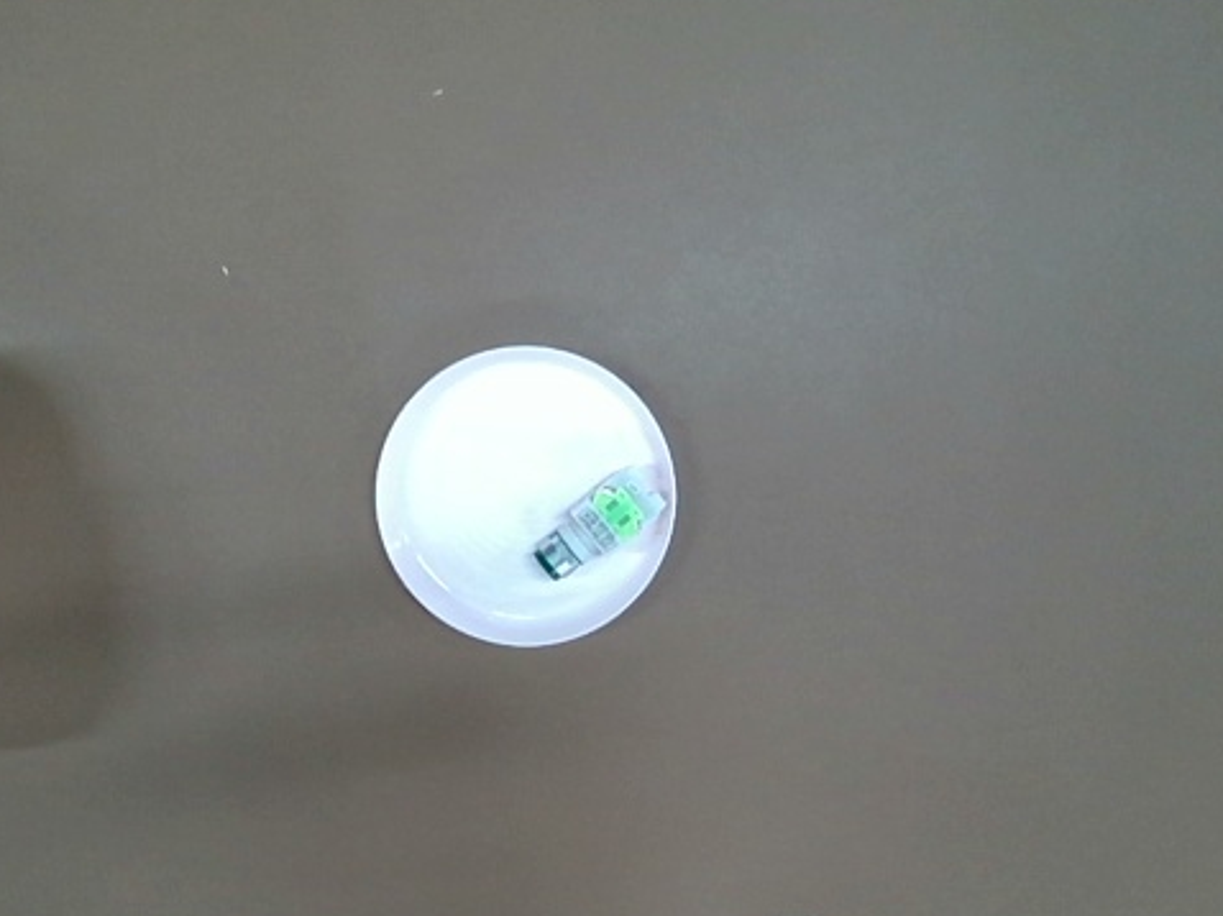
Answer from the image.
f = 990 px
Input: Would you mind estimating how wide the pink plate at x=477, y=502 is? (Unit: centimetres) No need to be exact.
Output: approx. 18 centimeters
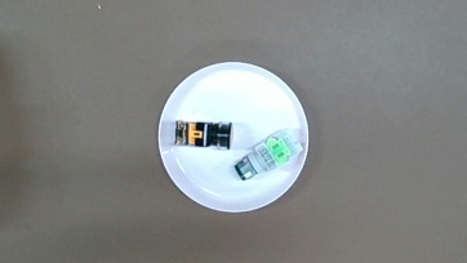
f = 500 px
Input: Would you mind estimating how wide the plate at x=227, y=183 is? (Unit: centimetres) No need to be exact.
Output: approx. 19 centimeters
